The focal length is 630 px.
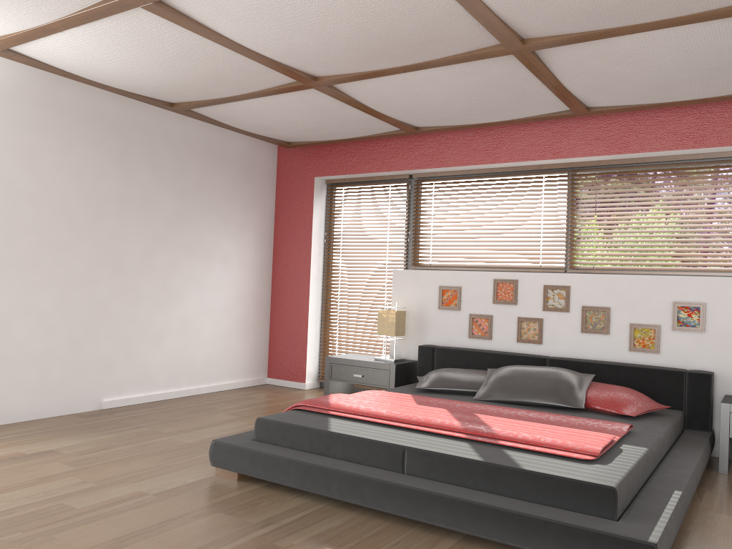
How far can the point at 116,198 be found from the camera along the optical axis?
4.98 meters

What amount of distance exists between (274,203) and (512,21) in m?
3.82

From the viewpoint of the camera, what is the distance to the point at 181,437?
4.15 metres

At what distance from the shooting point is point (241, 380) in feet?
20.3

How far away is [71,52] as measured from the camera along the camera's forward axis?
377 cm

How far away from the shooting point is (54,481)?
10.3 feet

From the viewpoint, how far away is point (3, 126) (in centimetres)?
424

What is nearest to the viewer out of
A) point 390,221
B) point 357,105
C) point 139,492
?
point 139,492

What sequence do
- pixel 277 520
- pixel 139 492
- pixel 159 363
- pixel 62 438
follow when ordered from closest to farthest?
1. pixel 277 520
2. pixel 139 492
3. pixel 62 438
4. pixel 159 363

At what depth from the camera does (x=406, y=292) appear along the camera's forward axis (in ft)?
18.2

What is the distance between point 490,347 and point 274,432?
234 cm

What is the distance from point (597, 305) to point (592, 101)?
1460 mm

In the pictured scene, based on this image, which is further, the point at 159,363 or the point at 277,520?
the point at 159,363

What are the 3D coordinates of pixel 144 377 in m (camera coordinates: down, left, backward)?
(0.85, 1.83, -5.24)

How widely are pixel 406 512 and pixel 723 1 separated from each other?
2.64 metres

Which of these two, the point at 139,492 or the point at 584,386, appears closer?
the point at 139,492

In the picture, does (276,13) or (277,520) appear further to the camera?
(276,13)

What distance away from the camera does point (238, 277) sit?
6.13 meters

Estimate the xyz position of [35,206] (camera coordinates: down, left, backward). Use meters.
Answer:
(-0.48, 2.31, -4.44)

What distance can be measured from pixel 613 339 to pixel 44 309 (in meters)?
4.09

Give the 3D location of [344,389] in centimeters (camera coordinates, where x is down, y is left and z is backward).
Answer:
(102, 19, -562)

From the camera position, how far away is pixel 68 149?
4.64 m

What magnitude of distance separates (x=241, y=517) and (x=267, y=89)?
284 centimetres
